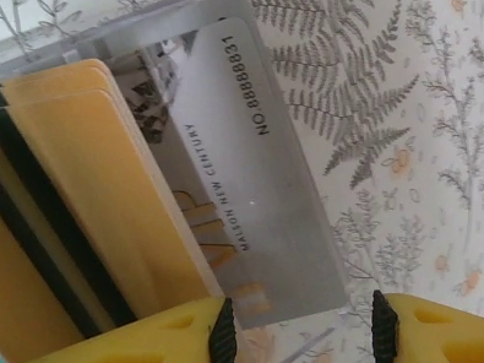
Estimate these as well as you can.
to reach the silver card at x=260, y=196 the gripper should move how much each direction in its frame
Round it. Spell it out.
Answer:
Left by one centimetre, up by one centimetre and forward by three centimetres
